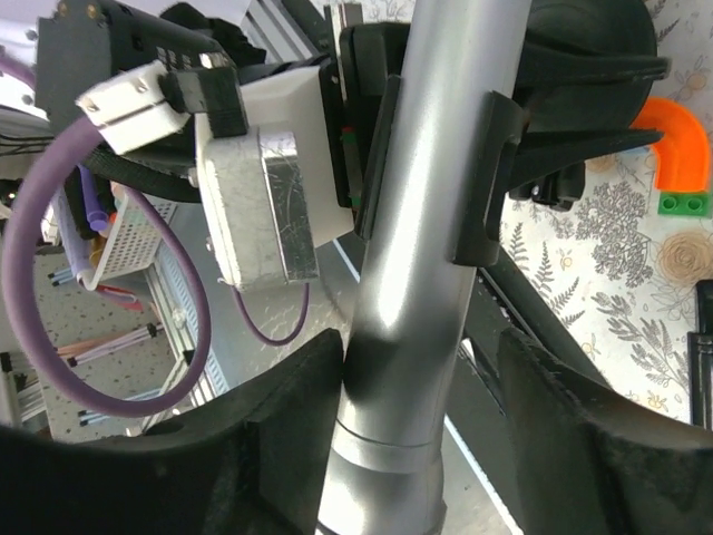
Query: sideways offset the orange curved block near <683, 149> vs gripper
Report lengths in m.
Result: Roughly 0.174 m to the right for the orange curved block near <683, 149>.
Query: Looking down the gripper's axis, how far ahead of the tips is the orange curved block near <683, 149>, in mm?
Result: About 185 mm along the axis.
